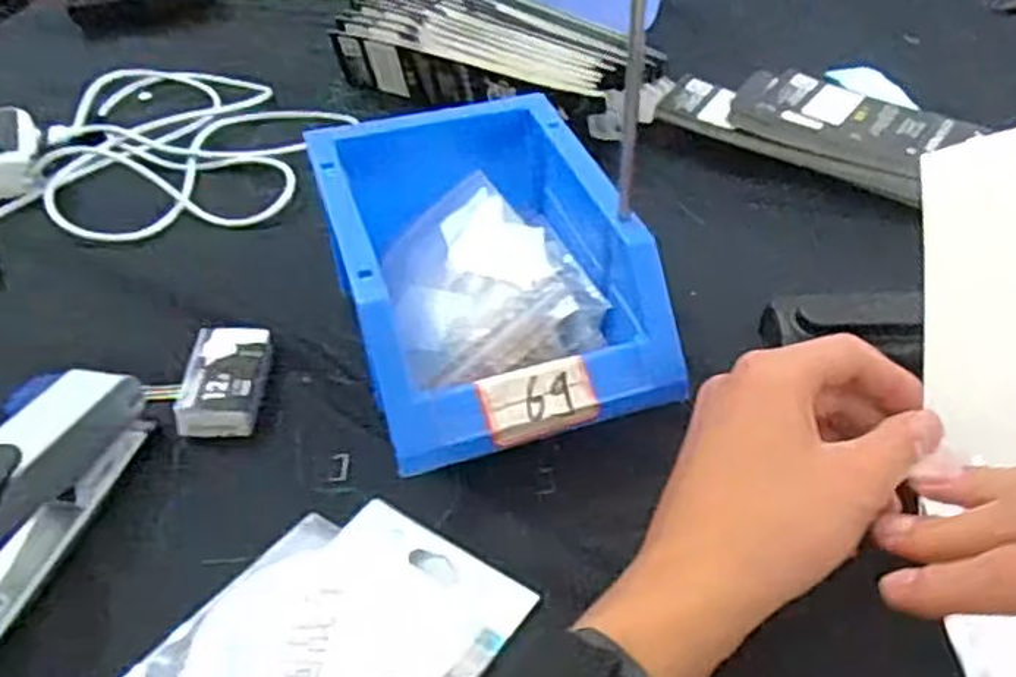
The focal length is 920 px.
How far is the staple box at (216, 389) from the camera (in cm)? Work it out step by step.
Opposite edges: (222, 327), (222, 438)
Actual size: about 4.9 cm
Size in pixels = 438 - 327 = 111 px
Depth = focal length * actual size / size in pixels = 920 * 4.9 / 111 = 40.6 cm
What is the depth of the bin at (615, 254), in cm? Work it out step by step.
Opposite edges: (458, 106), (550, 434)
Actual size: about 15.5 cm
Size in pixels = sqrt((550 - 458)^2 + (434 - 106)^2) = 341 px
Depth = focal length * actual size / size in pixels = 920 * 15.5 / 341 = 41.8 cm
